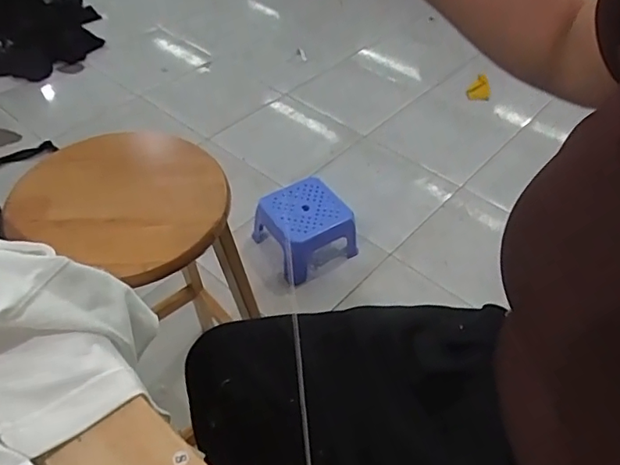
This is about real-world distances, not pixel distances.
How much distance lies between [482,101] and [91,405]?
78.30 inches

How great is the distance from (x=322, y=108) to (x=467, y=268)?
2.993 feet

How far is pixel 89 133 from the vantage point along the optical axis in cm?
196.4

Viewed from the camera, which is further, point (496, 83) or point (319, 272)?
point (496, 83)

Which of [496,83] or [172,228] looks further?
[496,83]

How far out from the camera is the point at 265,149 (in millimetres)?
1899

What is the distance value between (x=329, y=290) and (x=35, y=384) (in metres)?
1.094

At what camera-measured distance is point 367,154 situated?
1864 millimetres

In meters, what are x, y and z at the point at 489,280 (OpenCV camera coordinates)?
(0.497, 0.133, 1.489)

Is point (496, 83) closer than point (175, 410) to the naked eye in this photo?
No

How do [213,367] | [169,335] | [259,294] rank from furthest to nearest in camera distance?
[259,294]
[169,335]
[213,367]

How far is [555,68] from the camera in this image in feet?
1.424

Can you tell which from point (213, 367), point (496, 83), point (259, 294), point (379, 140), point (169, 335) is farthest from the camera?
point (496, 83)

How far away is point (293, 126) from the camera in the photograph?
1.994 metres

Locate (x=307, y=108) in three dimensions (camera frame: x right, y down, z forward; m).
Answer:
(-0.011, -0.477, 2.071)

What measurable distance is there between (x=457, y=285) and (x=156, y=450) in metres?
1.228

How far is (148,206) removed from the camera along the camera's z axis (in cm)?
69.7

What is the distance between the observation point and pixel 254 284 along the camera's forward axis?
1459mm

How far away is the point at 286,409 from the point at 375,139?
4.723 feet

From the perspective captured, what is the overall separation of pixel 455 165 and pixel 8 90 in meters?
1.767

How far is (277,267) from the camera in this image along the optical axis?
1489mm

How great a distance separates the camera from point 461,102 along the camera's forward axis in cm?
208.7

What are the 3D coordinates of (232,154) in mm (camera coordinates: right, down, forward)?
(-267, -267, 1844)
